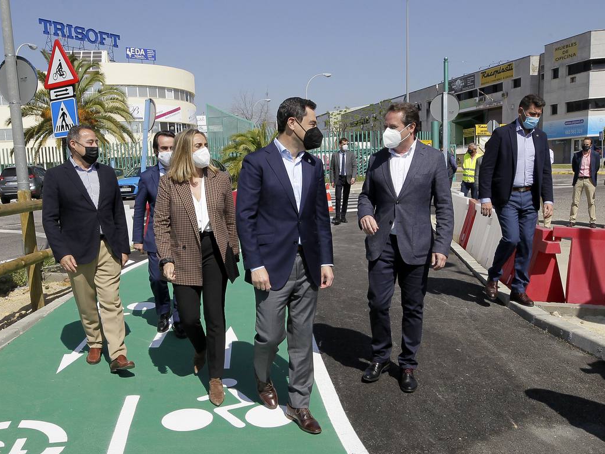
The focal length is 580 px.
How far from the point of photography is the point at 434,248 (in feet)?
14.4

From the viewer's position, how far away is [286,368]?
16.1ft

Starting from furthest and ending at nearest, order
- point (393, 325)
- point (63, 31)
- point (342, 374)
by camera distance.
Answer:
point (63, 31)
point (393, 325)
point (342, 374)

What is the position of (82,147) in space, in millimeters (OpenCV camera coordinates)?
(-1758, -636, 4498)

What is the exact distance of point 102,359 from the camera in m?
5.09

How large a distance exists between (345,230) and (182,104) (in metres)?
54.6

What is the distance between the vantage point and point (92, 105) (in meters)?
30.5

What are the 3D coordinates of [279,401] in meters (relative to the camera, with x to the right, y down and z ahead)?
(-0.17, 1.27, 4.24)

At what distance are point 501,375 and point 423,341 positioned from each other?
912 millimetres

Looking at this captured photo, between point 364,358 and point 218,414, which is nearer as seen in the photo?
point 218,414

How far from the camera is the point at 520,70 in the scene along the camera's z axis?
6943 cm

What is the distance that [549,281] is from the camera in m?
6.71

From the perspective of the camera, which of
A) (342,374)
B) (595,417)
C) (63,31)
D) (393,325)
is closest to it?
(595,417)

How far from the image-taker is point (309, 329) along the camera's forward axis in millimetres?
3870

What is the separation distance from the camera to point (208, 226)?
421 cm

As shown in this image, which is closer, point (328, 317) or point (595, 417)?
point (595, 417)

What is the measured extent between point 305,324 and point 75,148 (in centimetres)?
234

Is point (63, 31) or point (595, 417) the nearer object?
point (595, 417)

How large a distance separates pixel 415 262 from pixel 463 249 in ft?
19.9

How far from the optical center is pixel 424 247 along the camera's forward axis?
443 centimetres

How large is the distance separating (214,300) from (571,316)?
4.07 meters

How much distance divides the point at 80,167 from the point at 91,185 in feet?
0.58

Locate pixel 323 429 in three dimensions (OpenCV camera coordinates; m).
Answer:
(0.13, 1.30, 3.81)
